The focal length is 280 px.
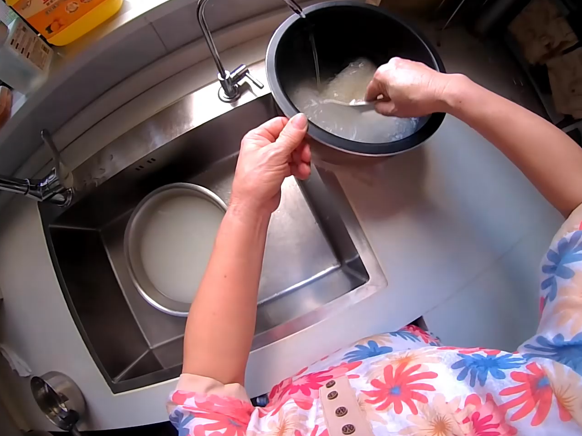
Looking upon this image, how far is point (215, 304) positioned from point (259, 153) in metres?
0.157

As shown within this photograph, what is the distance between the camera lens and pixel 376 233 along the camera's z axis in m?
0.435

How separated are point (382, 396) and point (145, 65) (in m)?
0.576

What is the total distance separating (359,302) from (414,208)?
0.595 feet

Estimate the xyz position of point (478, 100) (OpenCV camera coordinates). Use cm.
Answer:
(17.7, -11.1, 20.7)

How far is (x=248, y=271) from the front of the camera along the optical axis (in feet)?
0.927

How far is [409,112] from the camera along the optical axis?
10.44 inches

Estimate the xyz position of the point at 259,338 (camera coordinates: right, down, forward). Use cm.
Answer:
(-5.3, 19.5, 42.3)

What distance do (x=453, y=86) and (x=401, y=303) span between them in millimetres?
345

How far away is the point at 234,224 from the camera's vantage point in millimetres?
272

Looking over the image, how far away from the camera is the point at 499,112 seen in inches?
7.67

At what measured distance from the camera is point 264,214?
0.287 m

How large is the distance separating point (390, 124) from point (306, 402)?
0.374 m

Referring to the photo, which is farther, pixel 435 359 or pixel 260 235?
pixel 260 235

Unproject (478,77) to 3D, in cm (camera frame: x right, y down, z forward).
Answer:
(41.1, -30.9, 45.9)

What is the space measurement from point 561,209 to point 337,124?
30.4 cm

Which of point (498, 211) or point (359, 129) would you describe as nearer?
point (359, 129)

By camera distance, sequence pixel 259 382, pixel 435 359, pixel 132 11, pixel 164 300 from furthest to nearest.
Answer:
pixel 164 300, pixel 259 382, pixel 132 11, pixel 435 359

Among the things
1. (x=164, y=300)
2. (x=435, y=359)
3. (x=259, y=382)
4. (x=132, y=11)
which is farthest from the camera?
(x=164, y=300)

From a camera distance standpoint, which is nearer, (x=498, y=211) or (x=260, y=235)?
(x=260, y=235)

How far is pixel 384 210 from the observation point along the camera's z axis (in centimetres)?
43.7

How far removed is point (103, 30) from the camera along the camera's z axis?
0.288 m

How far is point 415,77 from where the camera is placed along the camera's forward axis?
0.789ft
